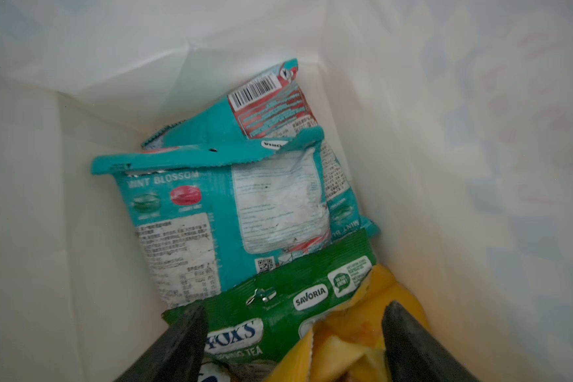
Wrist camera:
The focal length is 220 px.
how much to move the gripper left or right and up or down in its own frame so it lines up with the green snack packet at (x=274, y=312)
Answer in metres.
Left by 0.010 m, down by 0.032 m.

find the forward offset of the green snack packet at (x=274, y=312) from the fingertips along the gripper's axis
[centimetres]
2.7 cm.

